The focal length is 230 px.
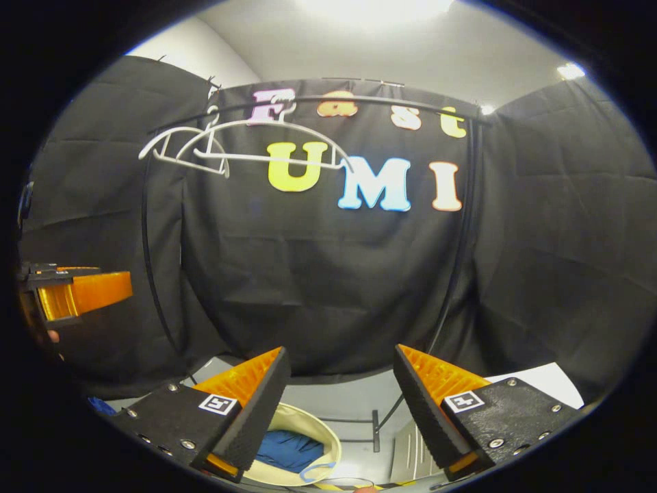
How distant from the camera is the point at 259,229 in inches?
37.36

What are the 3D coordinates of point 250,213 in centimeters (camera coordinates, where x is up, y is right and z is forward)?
(17.4, -35.9, 95.5)

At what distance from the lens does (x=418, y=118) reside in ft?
3.068

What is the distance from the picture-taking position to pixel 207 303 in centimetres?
96.8

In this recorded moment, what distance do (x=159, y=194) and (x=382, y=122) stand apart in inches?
47.08

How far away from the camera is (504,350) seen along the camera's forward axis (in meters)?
0.594

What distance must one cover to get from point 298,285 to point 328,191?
0.491 m

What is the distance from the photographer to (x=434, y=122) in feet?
3.024

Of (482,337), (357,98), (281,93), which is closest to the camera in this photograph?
(357,98)

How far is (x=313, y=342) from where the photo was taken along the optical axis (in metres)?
0.947

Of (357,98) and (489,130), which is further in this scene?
(489,130)

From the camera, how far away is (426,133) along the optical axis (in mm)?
931

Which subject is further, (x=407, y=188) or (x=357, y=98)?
(x=407, y=188)

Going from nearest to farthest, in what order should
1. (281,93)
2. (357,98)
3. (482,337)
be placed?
(357,98), (482,337), (281,93)

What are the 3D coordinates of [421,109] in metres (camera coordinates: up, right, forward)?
(0.316, 0.180, 0.328)

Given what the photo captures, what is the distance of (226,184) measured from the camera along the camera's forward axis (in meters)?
0.968

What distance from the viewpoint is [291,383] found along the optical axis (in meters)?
0.910

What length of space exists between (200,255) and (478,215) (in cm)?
139.2

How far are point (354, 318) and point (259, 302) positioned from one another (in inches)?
17.43

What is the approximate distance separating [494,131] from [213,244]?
5.275ft

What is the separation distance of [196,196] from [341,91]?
105.1 cm

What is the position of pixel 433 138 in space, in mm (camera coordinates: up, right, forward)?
(653, 543, 928)

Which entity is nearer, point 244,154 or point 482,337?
point 482,337
